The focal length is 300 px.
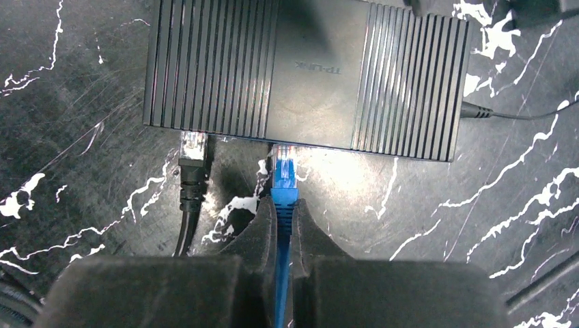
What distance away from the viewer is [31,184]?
14.0 cm

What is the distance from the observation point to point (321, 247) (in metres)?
0.086

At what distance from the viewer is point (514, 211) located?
17.6cm

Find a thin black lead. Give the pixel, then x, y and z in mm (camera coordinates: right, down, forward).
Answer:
(489, 113), at (110, -29, 161)

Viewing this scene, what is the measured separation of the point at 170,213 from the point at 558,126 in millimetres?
227

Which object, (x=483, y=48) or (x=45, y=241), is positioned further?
(x=483, y=48)

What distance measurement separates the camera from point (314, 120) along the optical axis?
132mm

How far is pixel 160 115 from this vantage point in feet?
0.412

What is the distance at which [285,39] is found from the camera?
128 mm

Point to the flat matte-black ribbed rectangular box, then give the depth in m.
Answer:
[307,75], 0.130 m

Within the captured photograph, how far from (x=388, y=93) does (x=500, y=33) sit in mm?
90

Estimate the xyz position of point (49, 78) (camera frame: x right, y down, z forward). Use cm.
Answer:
(-11.3, -4.2, 13.7)

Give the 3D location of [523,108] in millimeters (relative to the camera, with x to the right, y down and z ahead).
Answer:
(136, -34, 170)

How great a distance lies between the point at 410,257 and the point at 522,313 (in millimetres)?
86

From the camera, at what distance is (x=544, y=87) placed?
0.171 m

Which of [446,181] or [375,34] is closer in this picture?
[375,34]

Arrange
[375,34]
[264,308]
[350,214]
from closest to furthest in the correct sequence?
[264,308], [375,34], [350,214]

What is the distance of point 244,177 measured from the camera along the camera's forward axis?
0.502 feet
